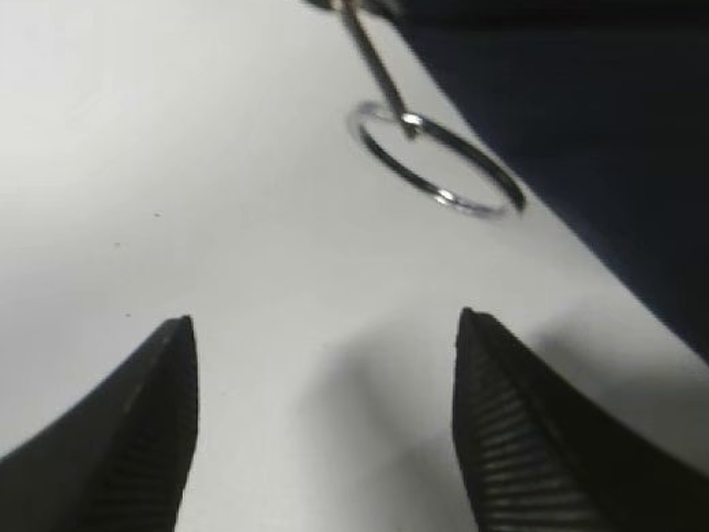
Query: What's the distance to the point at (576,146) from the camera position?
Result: 8.4 centimeters.
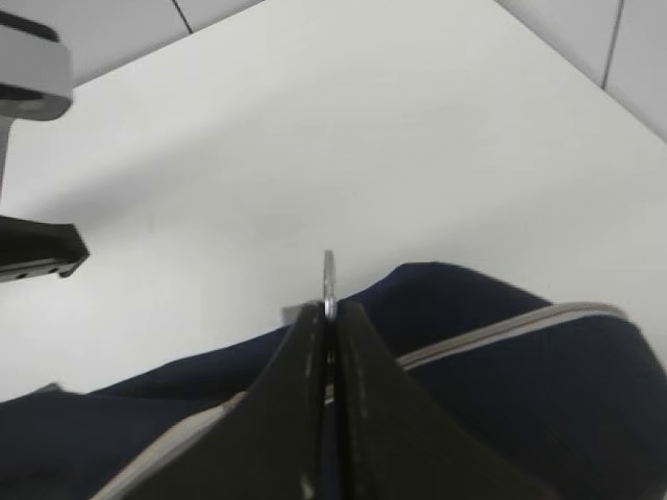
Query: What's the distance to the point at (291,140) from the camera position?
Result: 53.2 centimeters.
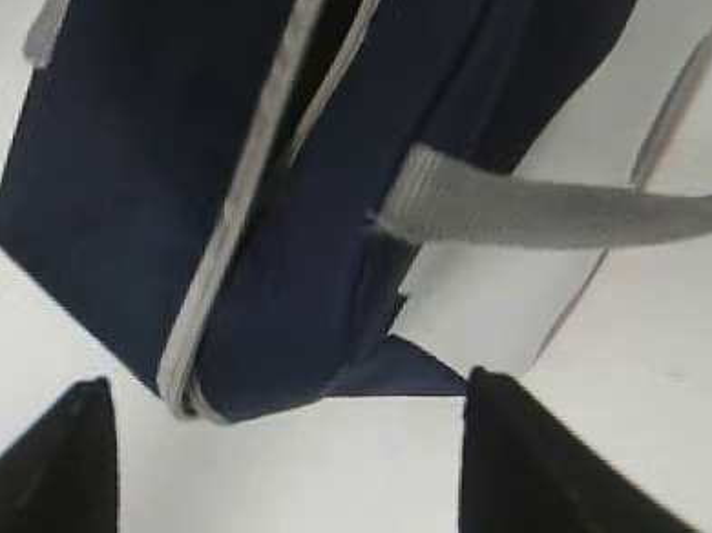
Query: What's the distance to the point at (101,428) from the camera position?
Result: 10.8 centimeters.
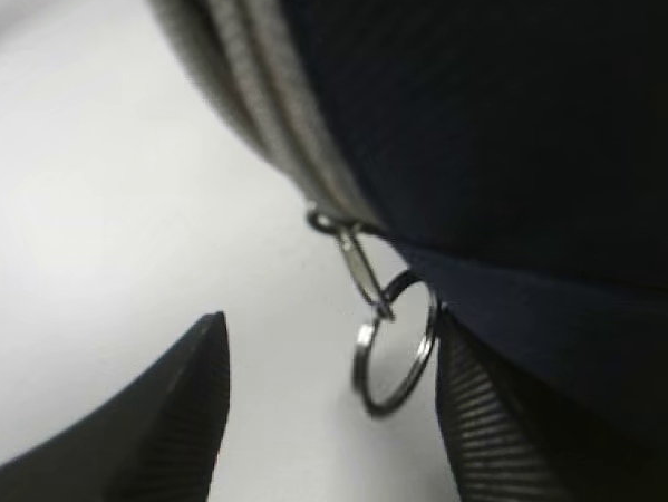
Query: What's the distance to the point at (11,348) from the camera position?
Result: 22.6 centimeters.
